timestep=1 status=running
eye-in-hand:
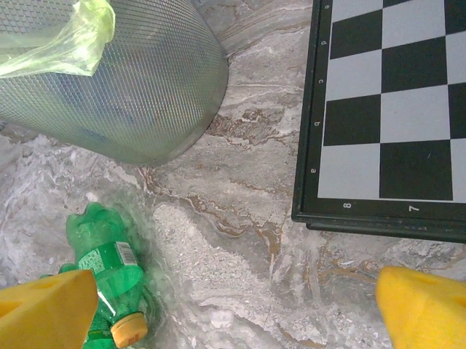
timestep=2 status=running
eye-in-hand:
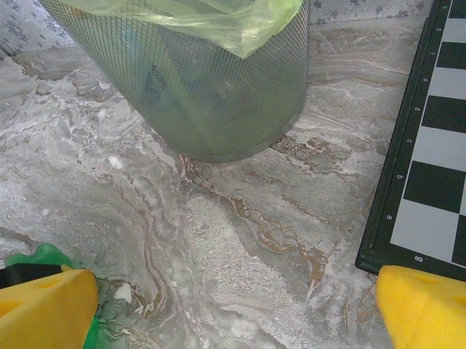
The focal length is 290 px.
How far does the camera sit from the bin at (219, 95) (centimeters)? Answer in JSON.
{"result_cm": 25.3}
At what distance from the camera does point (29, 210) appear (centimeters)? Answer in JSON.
{"result_cm": 39.1}
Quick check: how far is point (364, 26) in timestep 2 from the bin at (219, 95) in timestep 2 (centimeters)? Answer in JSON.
{"result_cm": 28.8}
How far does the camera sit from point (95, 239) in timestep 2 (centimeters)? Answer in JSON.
{"result_cm": 34.0}
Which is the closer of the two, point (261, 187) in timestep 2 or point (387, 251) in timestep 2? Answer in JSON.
{"result": "point (387, 251) in timestep 2"}
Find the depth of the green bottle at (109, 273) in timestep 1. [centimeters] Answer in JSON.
{"result_cm": 27.7}
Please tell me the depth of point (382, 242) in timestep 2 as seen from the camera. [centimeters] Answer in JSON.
{"result_cm": 22.3}
